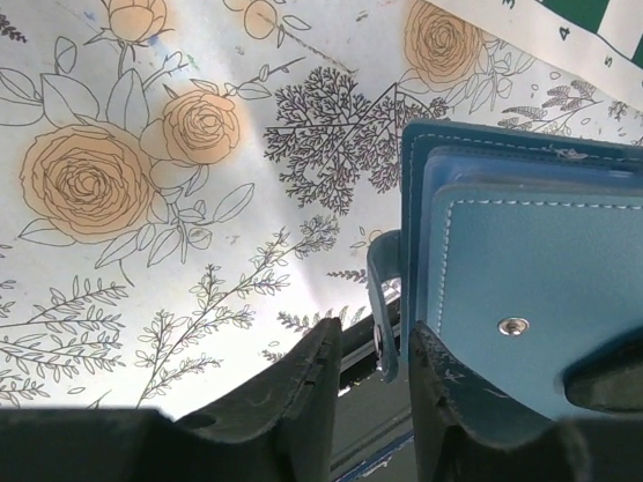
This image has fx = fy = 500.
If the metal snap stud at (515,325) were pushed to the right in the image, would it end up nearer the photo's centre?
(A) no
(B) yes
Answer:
(A) no
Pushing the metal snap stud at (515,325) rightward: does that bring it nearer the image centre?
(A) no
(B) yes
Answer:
(A) no
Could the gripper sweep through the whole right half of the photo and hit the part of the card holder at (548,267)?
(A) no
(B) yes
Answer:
(B) yes
